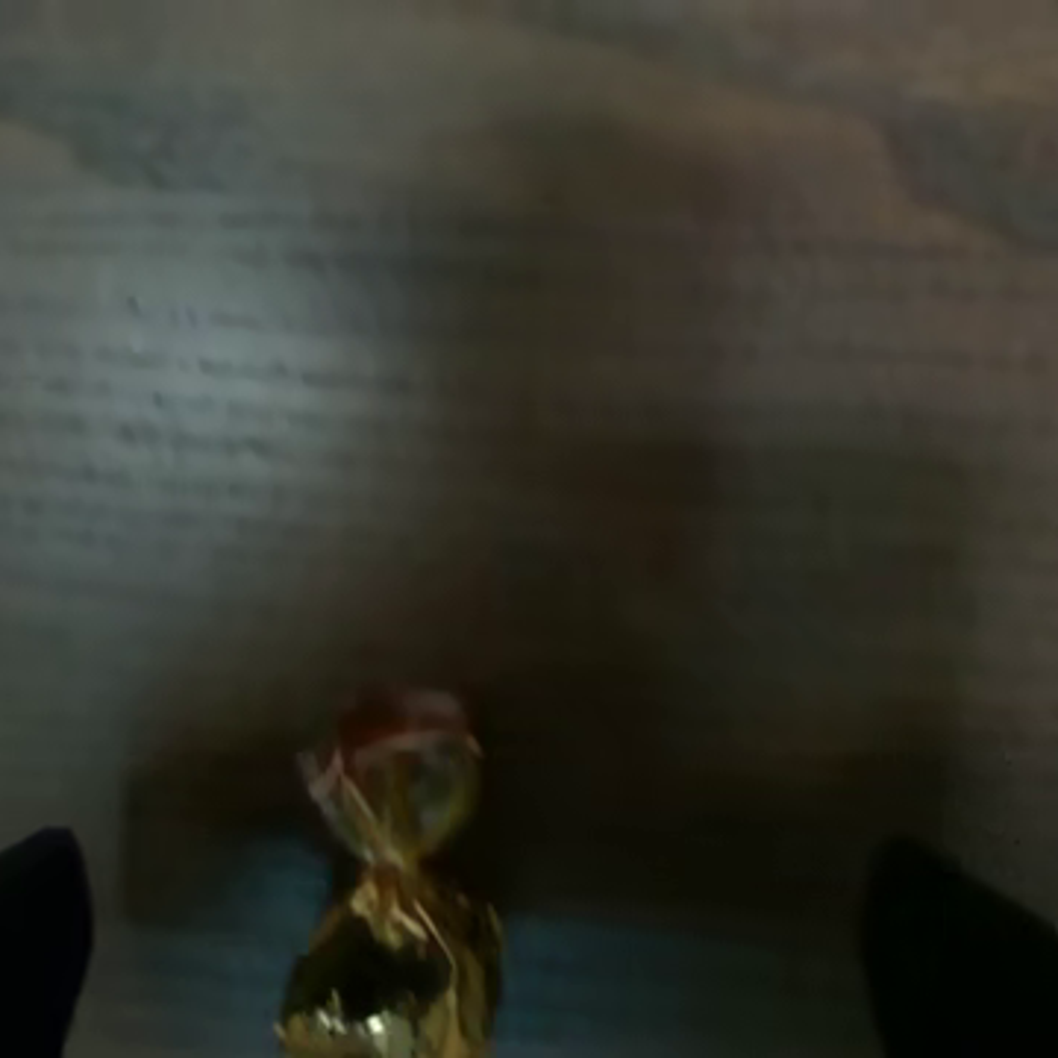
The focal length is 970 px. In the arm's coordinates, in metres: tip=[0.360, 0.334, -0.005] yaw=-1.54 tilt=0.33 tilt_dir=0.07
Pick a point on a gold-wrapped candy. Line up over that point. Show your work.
Gold-wrapped candy: pixel (389, 997)
Where the gripper would land: (489, 809)
Offset right in the image ≈ -0.009 m
Offset up in the image ≈ -0.011 m
Image right, in the arm's axes = (cos(yaw), sin(yaw)) = (cos(-1.54), sin(-1.54)) = (0.031, -1.000)
Image up, in the arm's axes = (-sin(yaw), cos(yaw)) = (1.000, 0.031)
Move = offset right × image right + offset up × image up = -0.009 × (0.031, -1.000) + (-0.011) × (1.000, 0.031) = (-0.011, 0.009) m
New position = tip + move = (0.360, 0.334) + (-0.011, 0.009) = (0.349, 0.343) m
Length of the move = √((-0.011)² + 0.009²) = 0.014 m
Lined up already (within 0.02 m)? 0.014 < 0.02, so yes
